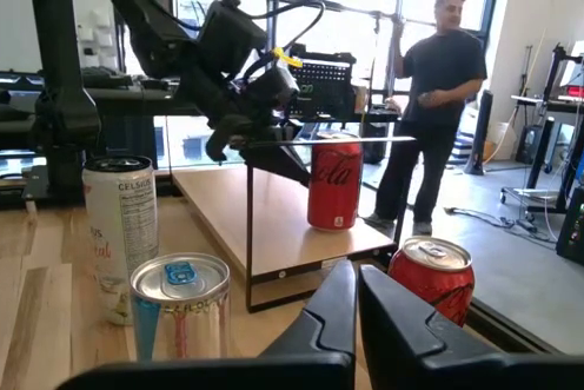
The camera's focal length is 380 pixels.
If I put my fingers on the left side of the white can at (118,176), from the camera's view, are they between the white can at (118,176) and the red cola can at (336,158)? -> no
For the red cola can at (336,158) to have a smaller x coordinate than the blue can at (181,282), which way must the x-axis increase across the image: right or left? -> left
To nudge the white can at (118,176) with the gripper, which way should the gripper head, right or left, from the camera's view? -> left
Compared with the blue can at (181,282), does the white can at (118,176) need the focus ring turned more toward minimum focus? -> no
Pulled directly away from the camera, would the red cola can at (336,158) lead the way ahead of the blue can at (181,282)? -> yes
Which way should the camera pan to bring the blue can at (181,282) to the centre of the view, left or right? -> left
